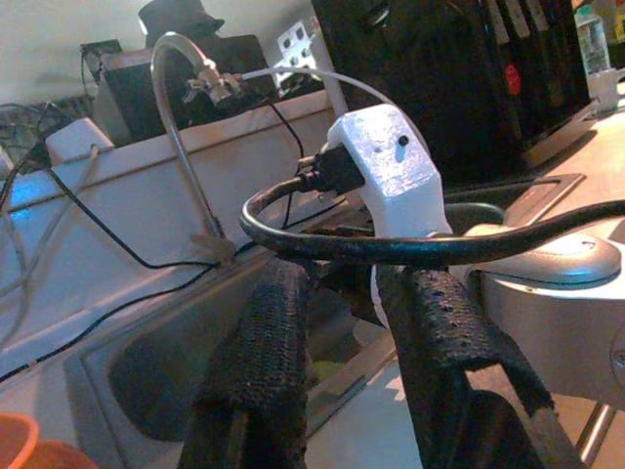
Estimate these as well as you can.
Camera-wise, pixel [312, 269] or pixel [545, 207], which is closer?
(A) pixel [545, 207]
(B) pixel [312, 269]
Answer: B
How far does the camera sit from pixel [166, 194]?
(A) 62.7 centimetres
(B) 33.6 centimetres
Answer: A
I want to know how far pixel [607, 149] is from the camera.
(A) 26.0 centimetres
(B) 13.0 centimetres
(C) 52.3 centimetres
(D) 6.5 centimetres
Answer: C
